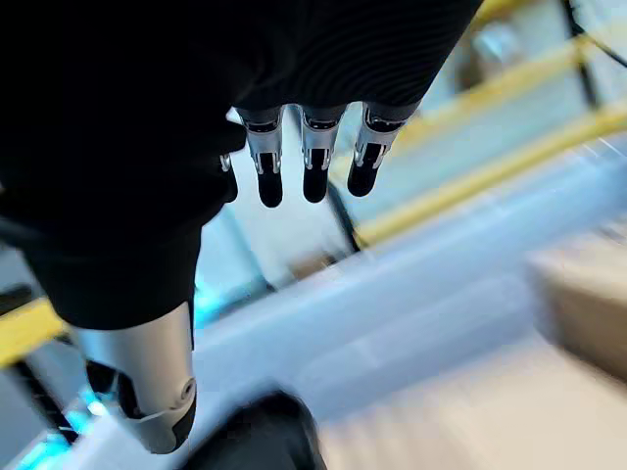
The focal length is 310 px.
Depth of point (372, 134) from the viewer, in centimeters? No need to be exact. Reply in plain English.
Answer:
Point (372, 134) has a depth from the camera of 14cm.
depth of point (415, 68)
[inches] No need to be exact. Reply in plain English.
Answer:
The range from the camera to point (415, 68) is 3in.
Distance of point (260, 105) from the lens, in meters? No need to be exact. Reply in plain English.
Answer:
The z-distance from the camera to point (260, 105) is 0.09m.
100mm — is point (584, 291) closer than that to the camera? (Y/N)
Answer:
N
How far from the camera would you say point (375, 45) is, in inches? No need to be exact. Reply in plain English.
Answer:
In this image, the depth of point (375, 45) is roughly 3in.
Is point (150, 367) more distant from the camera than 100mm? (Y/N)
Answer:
N
